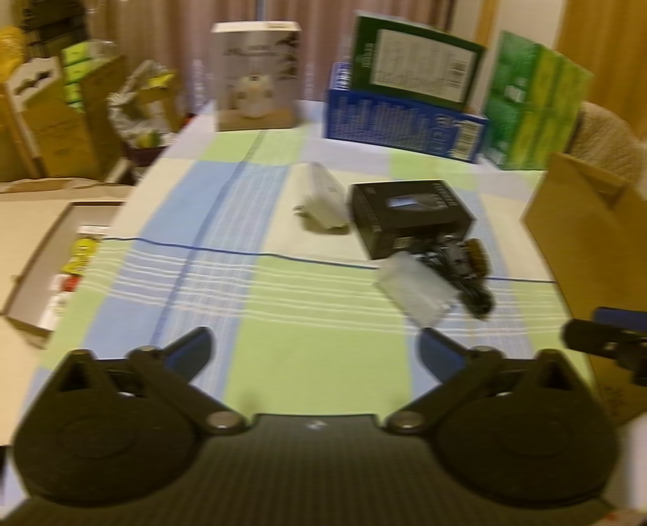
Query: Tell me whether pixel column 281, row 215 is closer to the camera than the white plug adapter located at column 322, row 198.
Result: nope
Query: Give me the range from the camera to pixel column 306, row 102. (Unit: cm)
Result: Somewhere near 59.8 centimeters.
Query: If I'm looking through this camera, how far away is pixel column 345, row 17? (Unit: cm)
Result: Its depth is about 108.4 centimeters.
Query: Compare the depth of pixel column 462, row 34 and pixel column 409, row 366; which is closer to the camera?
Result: Pixel column 409, row 366 is closest.
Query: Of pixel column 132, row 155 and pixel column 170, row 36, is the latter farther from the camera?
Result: yep
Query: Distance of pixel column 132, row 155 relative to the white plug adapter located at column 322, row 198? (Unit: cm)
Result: It's about 93.0 centimeters.
